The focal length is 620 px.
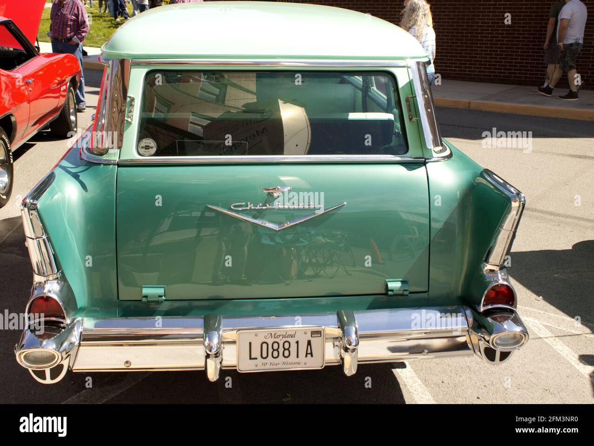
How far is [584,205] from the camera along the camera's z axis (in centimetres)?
644

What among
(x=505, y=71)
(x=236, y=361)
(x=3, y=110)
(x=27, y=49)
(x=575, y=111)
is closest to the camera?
(x=236, y=361)

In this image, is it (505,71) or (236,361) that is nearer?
(236,361)

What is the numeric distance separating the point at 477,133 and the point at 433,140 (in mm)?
6839

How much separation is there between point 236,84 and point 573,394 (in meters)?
2.51

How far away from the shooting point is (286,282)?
297 centimetres

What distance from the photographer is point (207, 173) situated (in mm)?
2945

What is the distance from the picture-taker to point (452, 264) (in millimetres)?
3047

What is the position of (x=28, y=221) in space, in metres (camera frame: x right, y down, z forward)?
(-1.18, -0.01, 2.73)

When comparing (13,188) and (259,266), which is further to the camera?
(13,188)

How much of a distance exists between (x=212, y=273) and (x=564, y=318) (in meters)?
2.67

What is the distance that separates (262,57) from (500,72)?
39.1ft

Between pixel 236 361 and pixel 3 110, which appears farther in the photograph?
pixel 3 110

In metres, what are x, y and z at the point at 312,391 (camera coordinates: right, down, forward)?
(0.08, 0.94, 3.45)

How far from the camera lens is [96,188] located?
9.55ft

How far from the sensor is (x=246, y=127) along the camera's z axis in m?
3.20

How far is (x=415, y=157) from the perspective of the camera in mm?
3110

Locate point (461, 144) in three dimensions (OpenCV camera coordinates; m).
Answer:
(2.36, -1.13, 8.88)

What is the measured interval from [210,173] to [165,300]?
641mm

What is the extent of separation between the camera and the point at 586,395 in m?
3.43

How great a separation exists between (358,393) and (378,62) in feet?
5.89

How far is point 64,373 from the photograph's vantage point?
278 centimetres

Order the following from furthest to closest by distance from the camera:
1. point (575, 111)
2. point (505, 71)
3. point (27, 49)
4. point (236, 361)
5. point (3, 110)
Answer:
point (505, 71), point (575, 111), point (27, 49), point (3, 110), point (236, 361)
